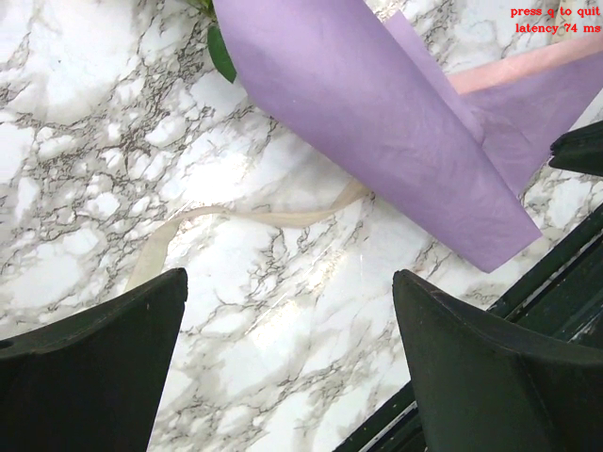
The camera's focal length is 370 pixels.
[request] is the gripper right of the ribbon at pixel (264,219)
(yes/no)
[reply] yes
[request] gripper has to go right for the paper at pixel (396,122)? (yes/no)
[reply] yes
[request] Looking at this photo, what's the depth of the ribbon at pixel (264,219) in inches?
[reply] 14.4
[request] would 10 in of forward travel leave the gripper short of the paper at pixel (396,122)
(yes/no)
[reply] no
